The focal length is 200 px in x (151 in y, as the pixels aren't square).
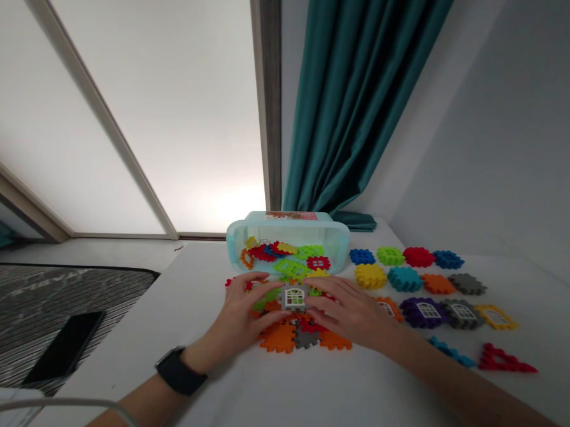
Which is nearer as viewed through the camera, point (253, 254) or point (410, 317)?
point (410, 317)

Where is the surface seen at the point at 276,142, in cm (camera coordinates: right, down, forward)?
(-3.7, -41.6, 88.8)

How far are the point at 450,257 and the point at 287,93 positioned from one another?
914 millimetres

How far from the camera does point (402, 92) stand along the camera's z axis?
0.625 metres

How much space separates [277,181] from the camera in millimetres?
1044

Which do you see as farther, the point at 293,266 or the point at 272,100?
the point at 272,100

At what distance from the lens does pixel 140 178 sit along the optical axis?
45.69 inches

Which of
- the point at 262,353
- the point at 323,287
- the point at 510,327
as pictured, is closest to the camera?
the point at 323,287

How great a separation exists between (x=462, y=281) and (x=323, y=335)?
0.346 m

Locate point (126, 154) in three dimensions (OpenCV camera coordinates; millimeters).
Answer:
(-808, -402, 1036)

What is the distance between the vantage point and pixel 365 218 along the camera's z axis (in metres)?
1.121

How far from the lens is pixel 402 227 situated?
115.5 cm

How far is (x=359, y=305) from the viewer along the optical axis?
0.257 meters

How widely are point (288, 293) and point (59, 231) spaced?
7.249 ft

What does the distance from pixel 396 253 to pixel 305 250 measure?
22.4cm

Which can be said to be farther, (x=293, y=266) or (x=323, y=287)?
(x=293, y=266)

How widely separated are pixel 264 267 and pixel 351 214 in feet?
2.650

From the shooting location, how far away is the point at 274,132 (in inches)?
33.95

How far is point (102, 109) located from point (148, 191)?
563 millimetres

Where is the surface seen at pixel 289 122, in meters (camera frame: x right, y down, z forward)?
(0.020, -0.514, 0.851)

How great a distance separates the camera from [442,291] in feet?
1.314

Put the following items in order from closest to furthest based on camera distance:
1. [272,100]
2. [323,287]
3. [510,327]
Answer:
[323,287] < [510,327] < [272,100]

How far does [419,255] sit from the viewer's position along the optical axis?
477mm
